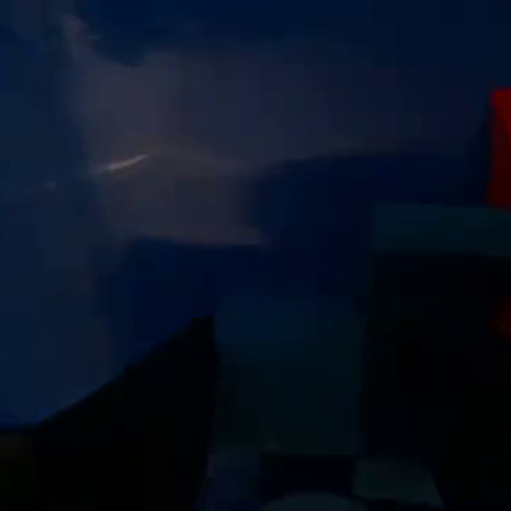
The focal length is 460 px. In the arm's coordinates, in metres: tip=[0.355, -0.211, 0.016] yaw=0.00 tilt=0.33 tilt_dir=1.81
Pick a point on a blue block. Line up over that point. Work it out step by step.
Blue block: pixel (287, 369)
Spot straight below the gripper: (307, 336)
Offset right in the picture ≈ -0.004 m
Offset up in the picture ≈ -0.005 m
Picture right, in the arm's axes = (cos(yaw), sin(yaw)) = (cos(0.00), sin(0.00)) = (1.000, 0.000)
Picture up, in the arm's axes = (-sin(yaw), cos(yaw)) = (0.000, 1.000)
Move = offset right · picture right + offset up · picture up = -0.004 · (1.000, 0.000) + (-0.005) · (0.000, 1.000) = (-0.004, -0.005) m
New position = tip + move = (0.355, -0.211) + (-0.004, -0.005) = (0.351, -0.216) m
Distance to move = √((-0.004)² + (-0.005)²) = 0.006 m
Lined up to begin with (within 0.02 m)? 0.006 < 0.02, so yes
